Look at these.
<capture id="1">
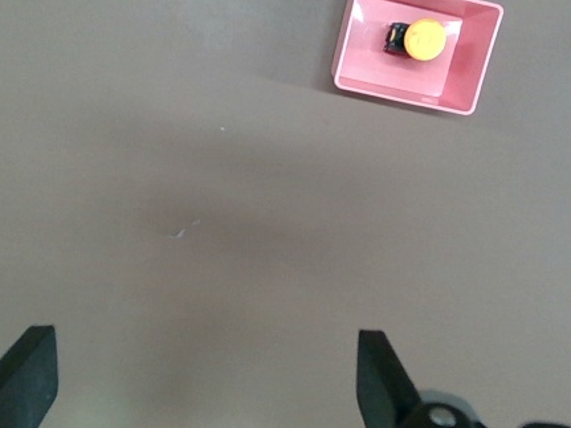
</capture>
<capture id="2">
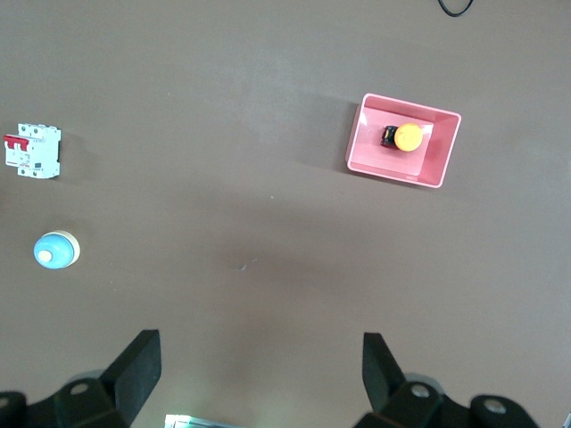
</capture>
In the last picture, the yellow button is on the right.
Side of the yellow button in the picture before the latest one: right.
